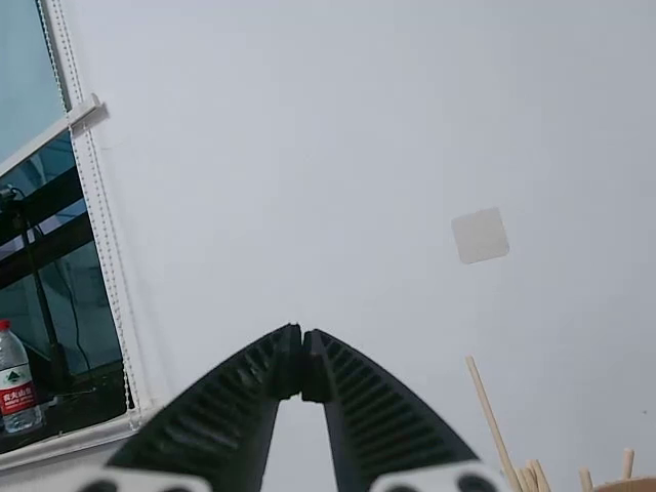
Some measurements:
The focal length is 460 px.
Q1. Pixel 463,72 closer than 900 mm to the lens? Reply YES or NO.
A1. YES.

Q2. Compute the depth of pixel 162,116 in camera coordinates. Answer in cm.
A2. 73.3 cm.

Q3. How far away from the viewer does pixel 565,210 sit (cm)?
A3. 50.5 cm.

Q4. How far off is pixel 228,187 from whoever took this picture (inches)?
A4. 26.8 in.

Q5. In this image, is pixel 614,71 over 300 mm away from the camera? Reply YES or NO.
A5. YES.

